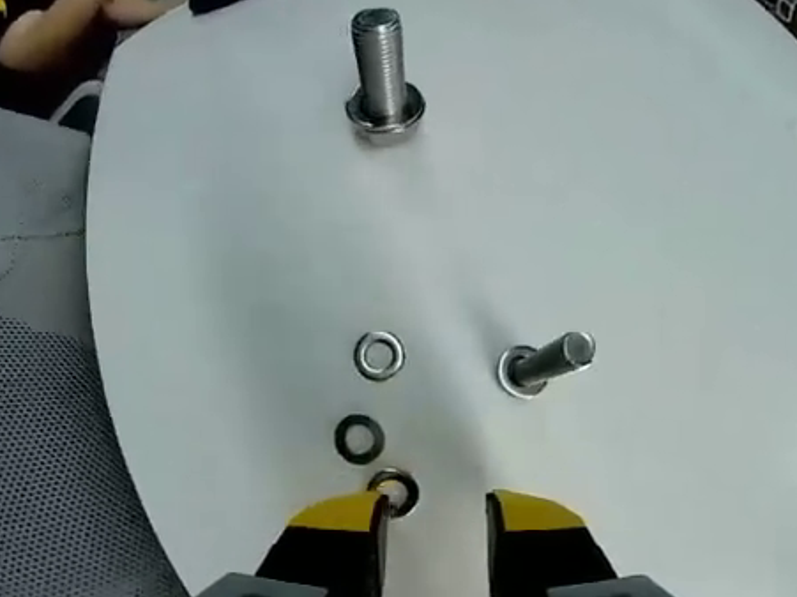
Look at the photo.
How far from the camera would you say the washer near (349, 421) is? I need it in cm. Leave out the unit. 13.5
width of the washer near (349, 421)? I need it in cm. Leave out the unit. 1.9
